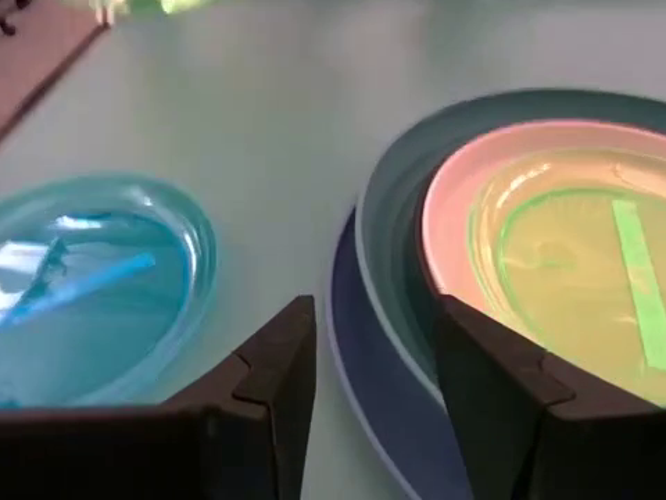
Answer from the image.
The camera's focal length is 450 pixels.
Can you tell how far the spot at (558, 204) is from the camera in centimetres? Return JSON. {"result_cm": 23.1}
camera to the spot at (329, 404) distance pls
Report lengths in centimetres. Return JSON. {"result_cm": 18.7}
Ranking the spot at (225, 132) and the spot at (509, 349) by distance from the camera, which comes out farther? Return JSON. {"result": "spot at (225, 132)"}
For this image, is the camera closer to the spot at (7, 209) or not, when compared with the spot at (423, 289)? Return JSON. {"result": false}
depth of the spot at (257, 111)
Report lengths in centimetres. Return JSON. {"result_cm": 33.4}
